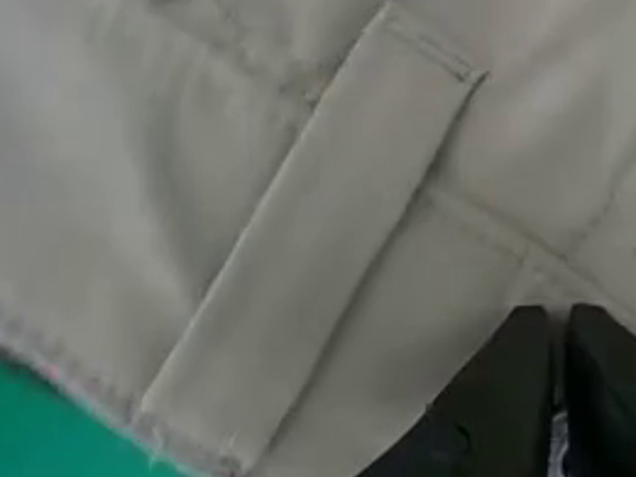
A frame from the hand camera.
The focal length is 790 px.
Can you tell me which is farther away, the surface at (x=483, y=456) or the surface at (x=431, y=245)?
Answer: the surface at (x=431, y=245)
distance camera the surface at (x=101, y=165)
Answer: 4.7 inches
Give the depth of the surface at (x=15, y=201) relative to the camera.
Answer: 4.8 inches
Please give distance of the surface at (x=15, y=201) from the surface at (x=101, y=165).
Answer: 0.6 inches
